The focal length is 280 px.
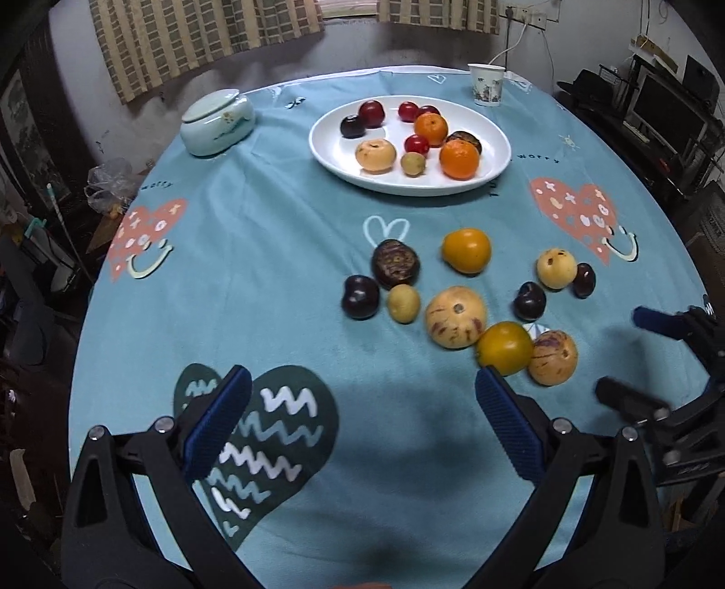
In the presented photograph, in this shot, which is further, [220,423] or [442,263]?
[442,263]

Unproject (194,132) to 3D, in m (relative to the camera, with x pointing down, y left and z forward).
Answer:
(-0.245, 0.264, 0.330)

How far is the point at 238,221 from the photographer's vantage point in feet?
0.917

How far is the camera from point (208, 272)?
0.810 feet

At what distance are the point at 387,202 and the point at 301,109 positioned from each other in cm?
30.4

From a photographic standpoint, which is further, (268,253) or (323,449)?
(268,253)

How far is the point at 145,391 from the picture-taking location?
0.608ft

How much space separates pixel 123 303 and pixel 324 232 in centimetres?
25.1

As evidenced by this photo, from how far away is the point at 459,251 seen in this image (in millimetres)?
212

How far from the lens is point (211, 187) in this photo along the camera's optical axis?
0.320 meters

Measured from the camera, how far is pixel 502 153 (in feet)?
0.926

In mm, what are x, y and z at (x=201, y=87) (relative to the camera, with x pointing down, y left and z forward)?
(-821, 661, 777)

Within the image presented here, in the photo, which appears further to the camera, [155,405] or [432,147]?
[432,147]

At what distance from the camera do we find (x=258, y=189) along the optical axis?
0.302m

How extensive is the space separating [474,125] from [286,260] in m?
0.324

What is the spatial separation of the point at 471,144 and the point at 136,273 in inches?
16.36

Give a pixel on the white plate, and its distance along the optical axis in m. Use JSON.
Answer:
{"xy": [453, 186], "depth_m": 0.239}

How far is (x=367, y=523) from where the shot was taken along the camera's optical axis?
0.135 m
